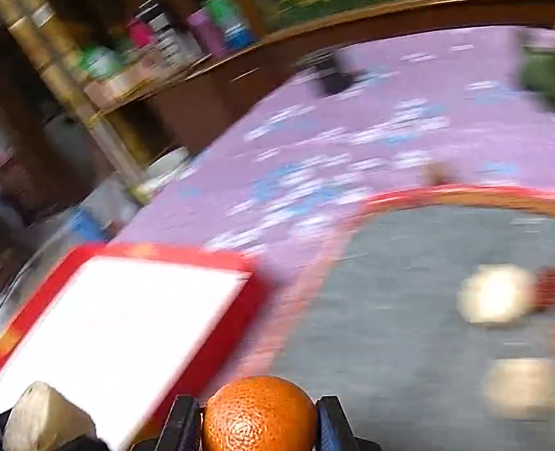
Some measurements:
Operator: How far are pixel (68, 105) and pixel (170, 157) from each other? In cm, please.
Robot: About 75.1 cm.
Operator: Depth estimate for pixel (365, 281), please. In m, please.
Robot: 0.243 m from the camera.
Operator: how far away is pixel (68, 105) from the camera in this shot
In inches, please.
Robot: That's 83.4 in.
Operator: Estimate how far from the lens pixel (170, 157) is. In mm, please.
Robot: Approximately 2144 mm.
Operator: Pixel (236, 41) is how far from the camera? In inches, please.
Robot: 59.2 in or so.
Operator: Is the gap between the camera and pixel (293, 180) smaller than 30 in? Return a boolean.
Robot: True
